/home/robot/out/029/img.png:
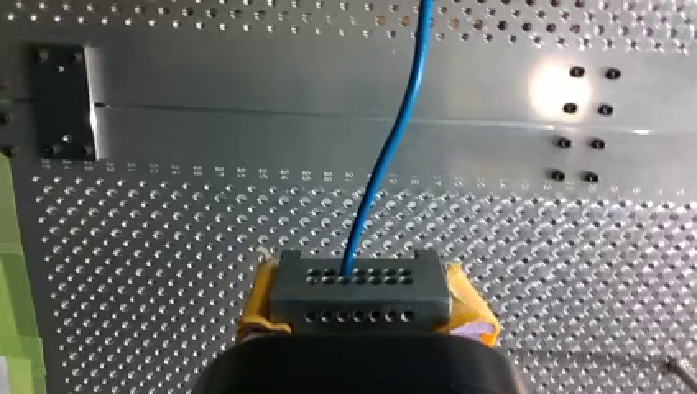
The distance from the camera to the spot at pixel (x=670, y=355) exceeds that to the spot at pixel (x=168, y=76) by 0.072 metres.
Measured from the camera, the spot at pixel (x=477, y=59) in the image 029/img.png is 0.418 metres away.
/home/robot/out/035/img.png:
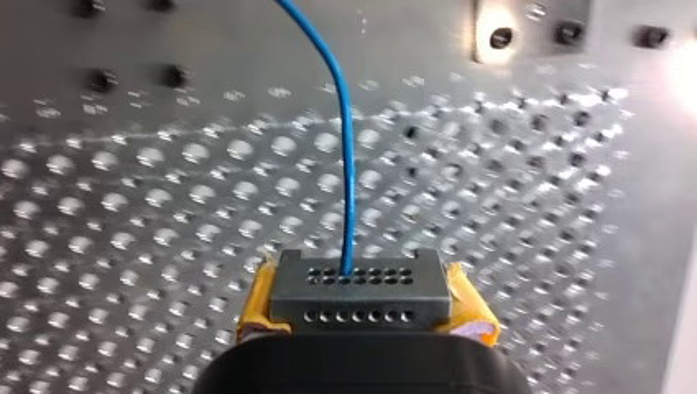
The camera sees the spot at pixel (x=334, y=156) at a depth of 0.232 metres.
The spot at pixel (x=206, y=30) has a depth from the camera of 0.208 metres.
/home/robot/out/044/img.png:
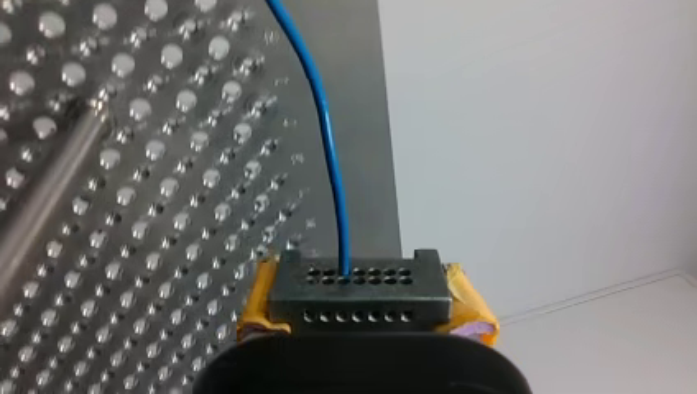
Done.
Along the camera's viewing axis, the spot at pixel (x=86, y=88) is 0.208 metres out.
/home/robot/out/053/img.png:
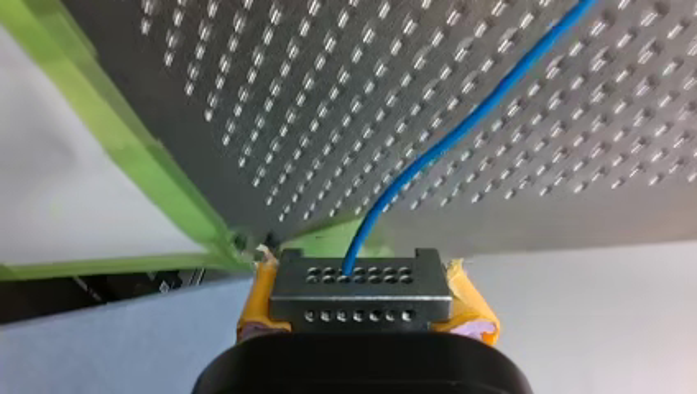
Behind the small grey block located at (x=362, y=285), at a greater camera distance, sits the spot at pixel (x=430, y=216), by 0.222 metres.
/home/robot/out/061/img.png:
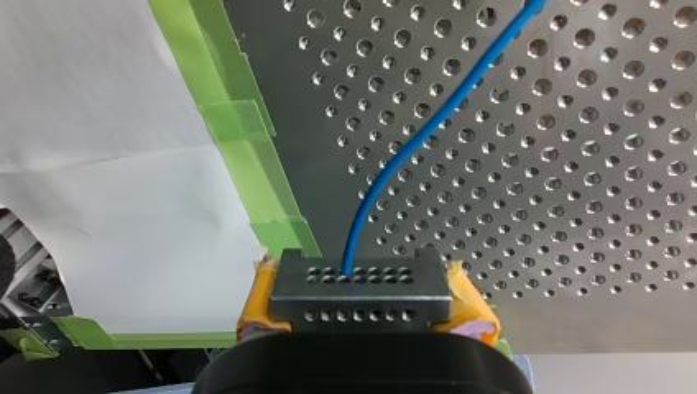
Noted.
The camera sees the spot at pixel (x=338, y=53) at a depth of 0.259 metres.
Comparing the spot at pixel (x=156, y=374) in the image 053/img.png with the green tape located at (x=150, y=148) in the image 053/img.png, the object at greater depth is the spot at pixel (x=156, y=374) in the image 053/img.png.
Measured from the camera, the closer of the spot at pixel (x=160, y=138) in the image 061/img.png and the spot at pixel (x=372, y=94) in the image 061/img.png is the spot at pixel (x=372, y=94) in the image 061/img.png.
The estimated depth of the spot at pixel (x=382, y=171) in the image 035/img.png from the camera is 0.236 metres.
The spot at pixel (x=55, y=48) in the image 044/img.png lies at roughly 0.198 metres from the camera.
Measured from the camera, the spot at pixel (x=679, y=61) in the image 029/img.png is 0.414 metres away.
